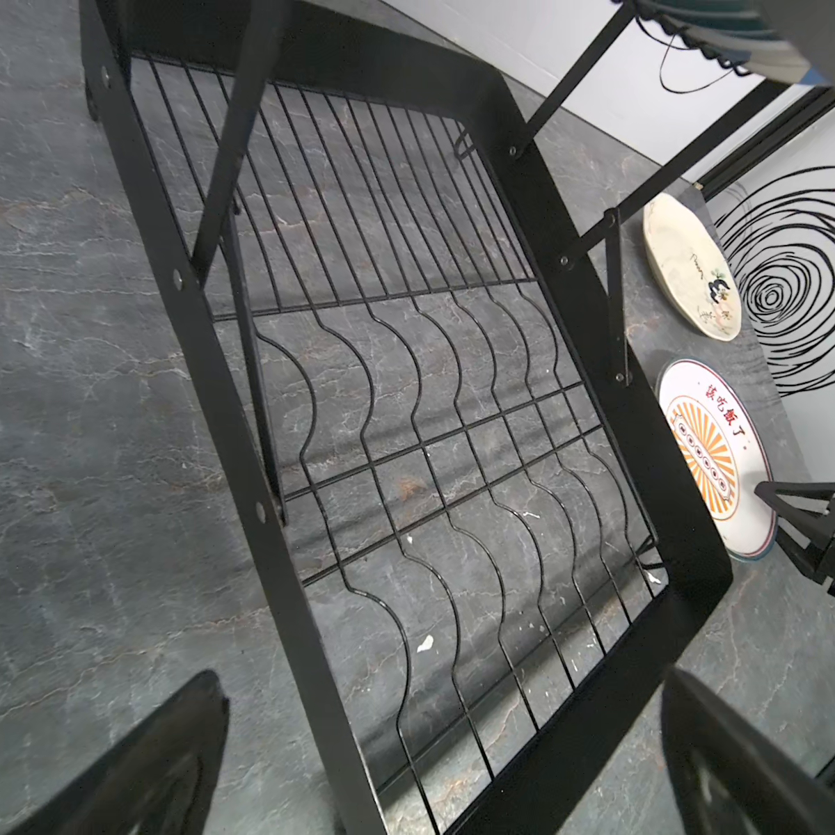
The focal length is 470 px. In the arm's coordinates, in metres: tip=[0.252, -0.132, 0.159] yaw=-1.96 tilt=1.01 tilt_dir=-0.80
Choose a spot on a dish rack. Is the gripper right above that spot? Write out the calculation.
Dish rack: at (489, 554)
Spot straight below the gripper: (257, 671)
Error right in the picture ≈ 0.129 m
Error up in the picture ≈ 0.059 m
Picture right, in the arm's axes = (cos(yaw), sin(yaw)) = (cos(-1.96), sin(-1.96)) = (-0.379, -0.925)
Picture up, in the arm's axes = (-sin(yaw), cos(yaw)) = (0.925, -0.379)
Move = error right · picture right + error up · picture up = 0.129 · (-0.379, -0.925) + 0.059 · (0.925, -0.379) = (0.006, -0.142) m
Target = tip + move = (0.252, -0.132) + (0.006, -0.142) = (0.258, -0.274) m
Length of the move = √(0.006² + (-0.142)²) = 0.142 m
Lined up (within 0.02 m)? 0.142 ≥ 0.02, so no
